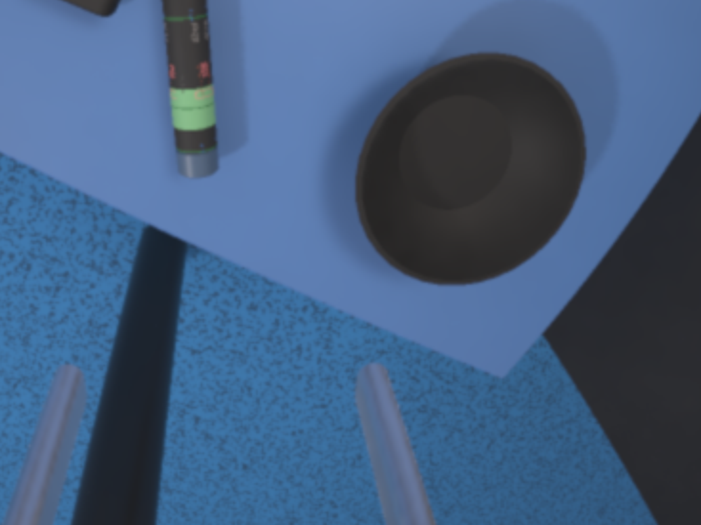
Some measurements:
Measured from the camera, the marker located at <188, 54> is 0.228 m away.
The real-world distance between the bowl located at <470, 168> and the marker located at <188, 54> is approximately 0.146 m.
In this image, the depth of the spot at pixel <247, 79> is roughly 0.257 m.
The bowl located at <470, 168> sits 0.295 m from the camera.
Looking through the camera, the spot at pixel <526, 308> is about 0.355 m away.
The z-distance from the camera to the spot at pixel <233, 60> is 0.251 m.
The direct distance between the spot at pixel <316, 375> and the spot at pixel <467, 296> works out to 1.018 m.
